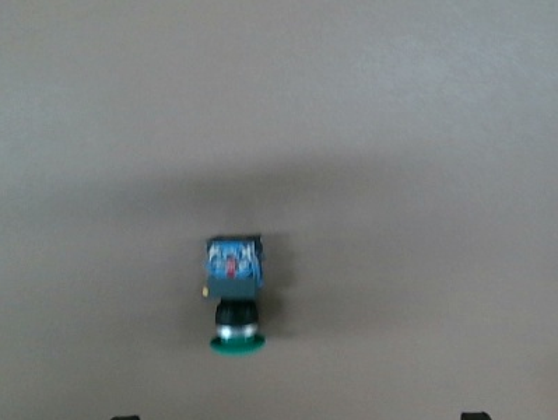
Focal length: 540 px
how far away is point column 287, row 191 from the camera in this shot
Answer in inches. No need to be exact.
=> 15in
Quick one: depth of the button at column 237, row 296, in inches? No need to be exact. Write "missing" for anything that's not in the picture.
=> 14in
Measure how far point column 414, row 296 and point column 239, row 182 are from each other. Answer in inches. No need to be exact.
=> 6in
